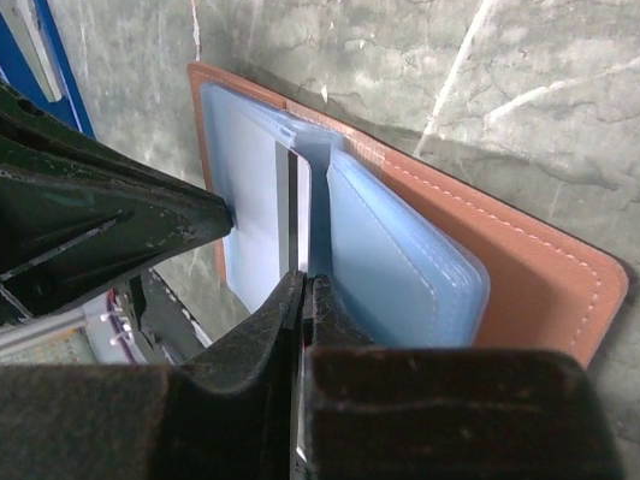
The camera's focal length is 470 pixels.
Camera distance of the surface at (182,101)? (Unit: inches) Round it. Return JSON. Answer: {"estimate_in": 9}
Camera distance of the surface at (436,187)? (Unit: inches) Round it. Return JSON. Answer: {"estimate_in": 4}
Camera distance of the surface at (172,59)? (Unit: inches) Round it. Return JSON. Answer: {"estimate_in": 8}
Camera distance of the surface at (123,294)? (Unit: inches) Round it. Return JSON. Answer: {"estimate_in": 16}
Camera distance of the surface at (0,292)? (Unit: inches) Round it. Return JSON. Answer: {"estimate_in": 6}
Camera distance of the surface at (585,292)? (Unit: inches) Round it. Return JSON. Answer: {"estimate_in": 3}
